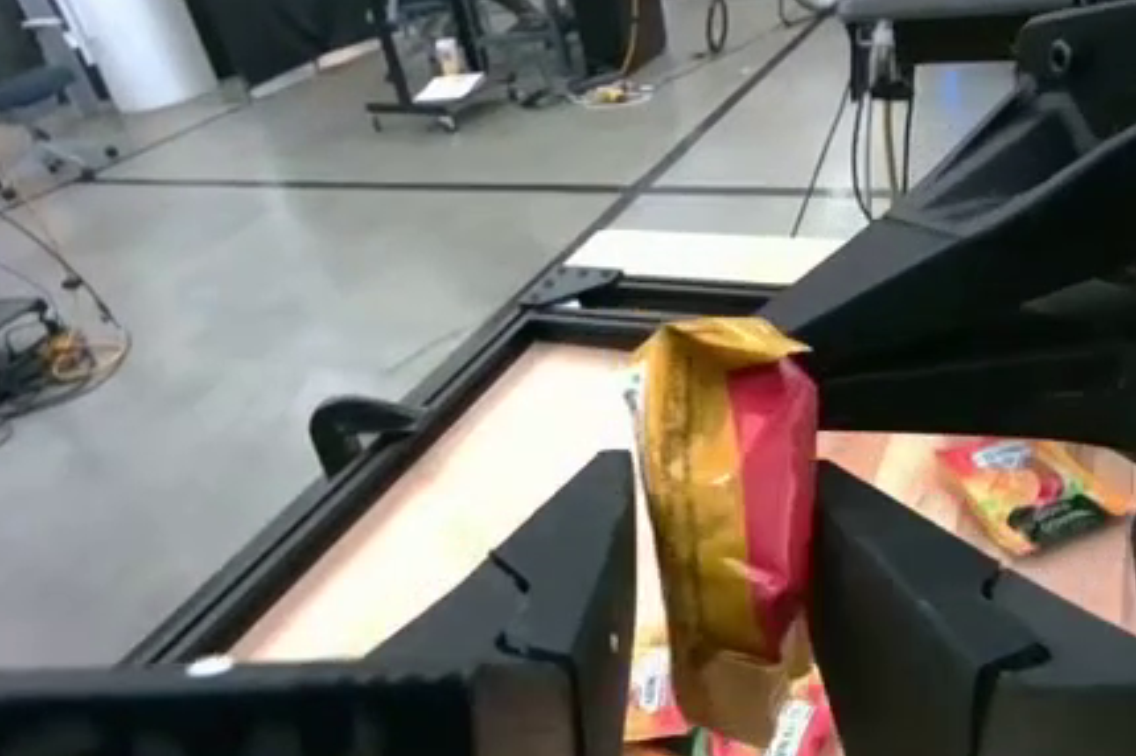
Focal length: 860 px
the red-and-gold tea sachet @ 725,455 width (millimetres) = 16
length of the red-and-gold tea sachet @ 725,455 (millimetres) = 46
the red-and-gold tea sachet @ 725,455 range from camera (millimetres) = 90
